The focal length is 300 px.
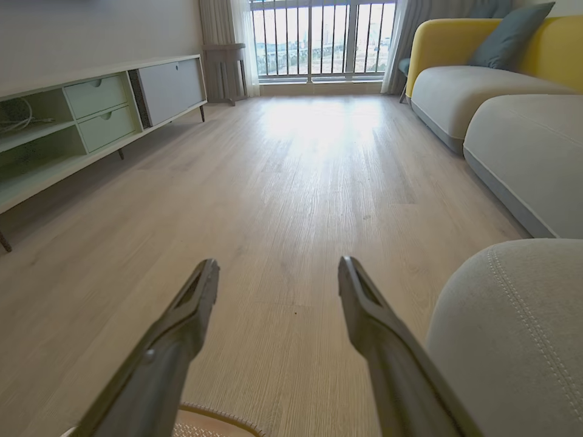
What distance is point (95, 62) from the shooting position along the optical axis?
1.73m

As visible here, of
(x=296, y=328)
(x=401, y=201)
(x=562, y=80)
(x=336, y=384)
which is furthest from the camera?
(x=562, y=80)

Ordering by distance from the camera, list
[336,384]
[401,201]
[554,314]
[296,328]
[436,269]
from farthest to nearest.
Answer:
1. [401,201]
2. [436,269]
3. [296,328]
4. [336,384]
5. [554,314]

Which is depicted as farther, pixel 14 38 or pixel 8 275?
pixel 14 38

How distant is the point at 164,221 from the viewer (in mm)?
1188

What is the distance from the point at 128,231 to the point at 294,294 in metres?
0.72

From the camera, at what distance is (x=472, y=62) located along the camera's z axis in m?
2.18

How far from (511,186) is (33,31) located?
85.96 inches

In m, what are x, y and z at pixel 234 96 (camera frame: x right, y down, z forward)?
(-0.630, -1.356, 3.280)

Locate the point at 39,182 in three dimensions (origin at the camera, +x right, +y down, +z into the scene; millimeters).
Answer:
(-1000, -144, 1119)

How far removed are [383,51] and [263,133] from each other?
213.5 cm

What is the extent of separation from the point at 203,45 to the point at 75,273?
9.902 ft

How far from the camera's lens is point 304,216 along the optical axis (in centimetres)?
117.9

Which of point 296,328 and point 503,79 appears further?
point 503,79

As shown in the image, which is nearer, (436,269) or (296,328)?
(296,328)

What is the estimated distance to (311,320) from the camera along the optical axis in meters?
0.75

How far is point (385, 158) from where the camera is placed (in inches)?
65.62

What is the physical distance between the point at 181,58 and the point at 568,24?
2255 millimetres

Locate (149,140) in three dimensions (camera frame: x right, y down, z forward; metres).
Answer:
(-1.058, -0.582, 2.173)

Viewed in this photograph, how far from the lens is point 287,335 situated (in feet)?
2.34

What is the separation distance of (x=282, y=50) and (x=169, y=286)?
3406 millimetres

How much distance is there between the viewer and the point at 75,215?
4.105ft

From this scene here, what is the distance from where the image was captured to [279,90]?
3.49 meters
